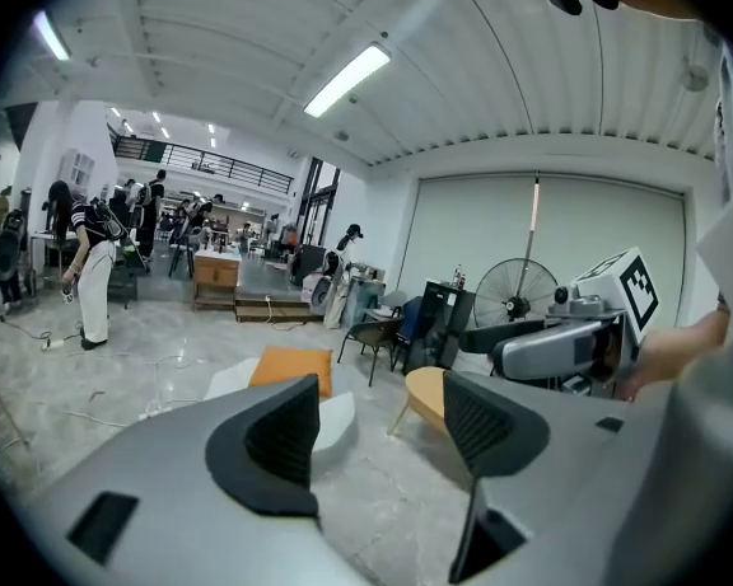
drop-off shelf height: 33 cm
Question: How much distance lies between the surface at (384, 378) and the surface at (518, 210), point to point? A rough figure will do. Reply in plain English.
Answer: The surface at (384, 378) and the surface at (518, 210) sit about 228 cm from each other.

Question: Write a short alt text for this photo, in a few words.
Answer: Gripper's view of a busy indoor workspace

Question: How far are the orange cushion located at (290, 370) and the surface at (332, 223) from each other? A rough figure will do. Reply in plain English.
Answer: The real-world distance between the orange cushion located at (290, 370) and the surface at (332, 223) is approximately 382 cm.

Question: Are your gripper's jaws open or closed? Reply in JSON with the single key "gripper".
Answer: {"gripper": "open"}

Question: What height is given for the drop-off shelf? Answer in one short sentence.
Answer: The drop-off shelf height is given as 33 cm.

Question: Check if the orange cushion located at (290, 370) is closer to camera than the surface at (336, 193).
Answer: yep

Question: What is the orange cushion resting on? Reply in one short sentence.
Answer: The orange cushion is resting on a white piece of furniture.

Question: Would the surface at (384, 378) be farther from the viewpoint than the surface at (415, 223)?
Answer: nope

